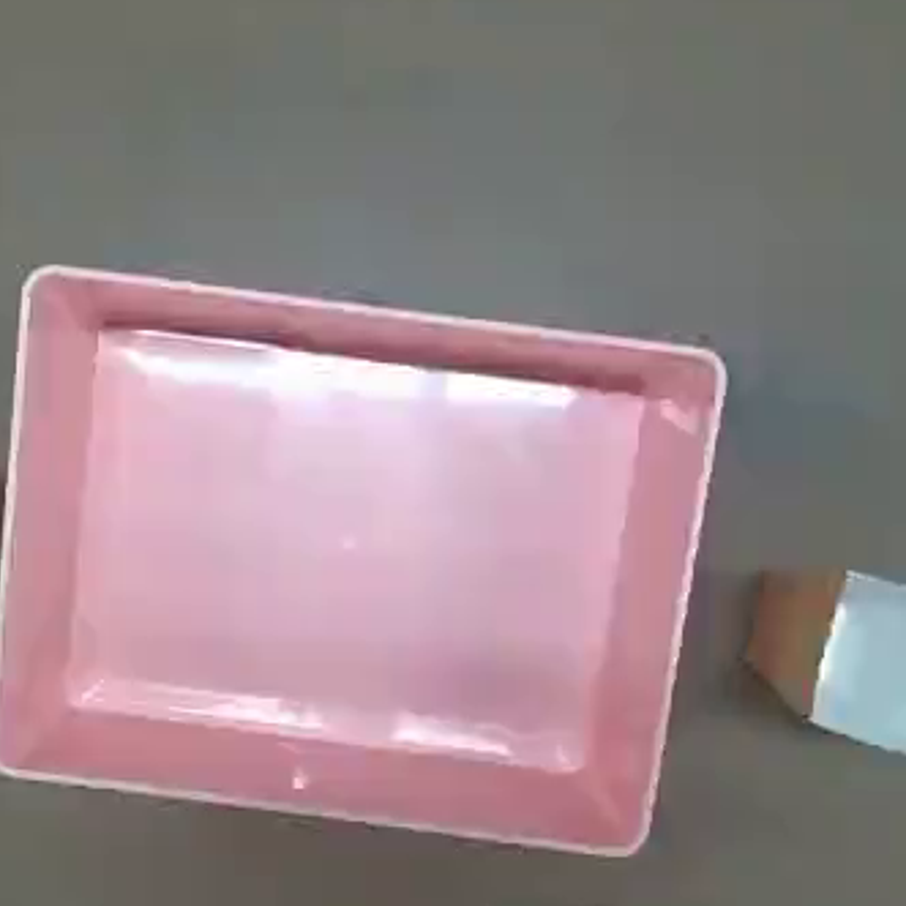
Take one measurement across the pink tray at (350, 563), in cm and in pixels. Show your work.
True span ≈ 32.1 cm
Edges: (7, 519), (684, 605)
Span in pixels = √((684 − 7)² + (605 − 519)²) = 682 px
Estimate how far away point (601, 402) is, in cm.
57.3
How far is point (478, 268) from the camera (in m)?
0.567
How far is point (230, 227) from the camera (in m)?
0.568
